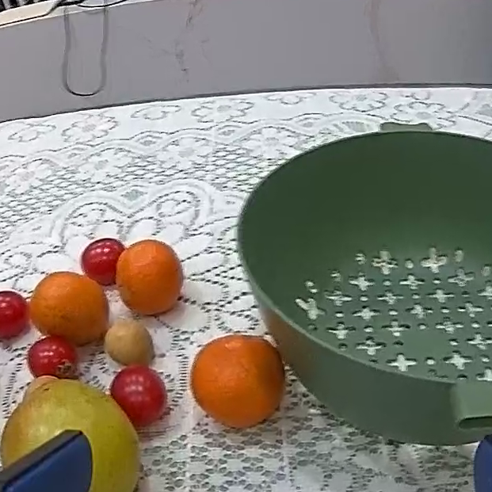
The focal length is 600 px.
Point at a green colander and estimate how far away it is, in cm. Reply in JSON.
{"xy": [441, 207], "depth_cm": 35.7}
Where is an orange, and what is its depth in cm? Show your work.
Pixel: (237, 379)
Endpoints: (189, 381), (285, 381)
Size in the image = 285 − 189 = 96 px
Real size ≈ 4.6 cm
Distance from the camera = focal length × real size ÷ size in the image = 600 × 4.6 ÷ 96 = 28.8 cm
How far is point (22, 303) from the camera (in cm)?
34.4
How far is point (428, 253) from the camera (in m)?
0.371
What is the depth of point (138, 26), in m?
1.474
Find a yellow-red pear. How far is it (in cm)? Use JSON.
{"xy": [112, 448], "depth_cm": 23.3}
